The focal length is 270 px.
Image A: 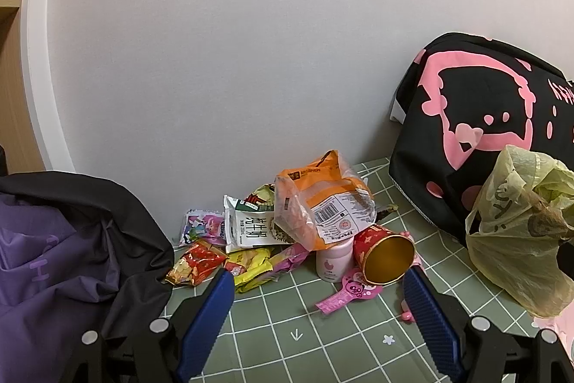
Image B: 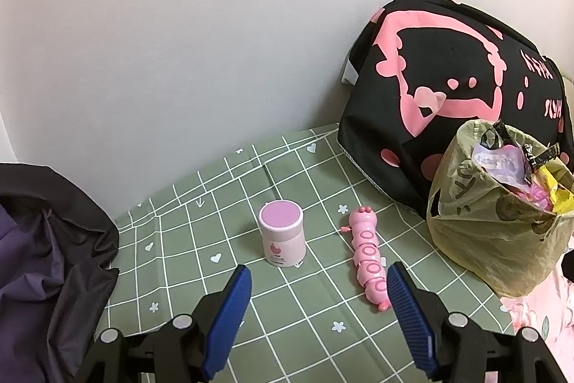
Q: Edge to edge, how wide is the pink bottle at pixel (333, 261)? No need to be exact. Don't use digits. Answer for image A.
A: Five centimetres
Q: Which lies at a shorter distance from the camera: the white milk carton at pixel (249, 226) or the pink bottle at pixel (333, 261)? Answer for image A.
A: The pink bottle
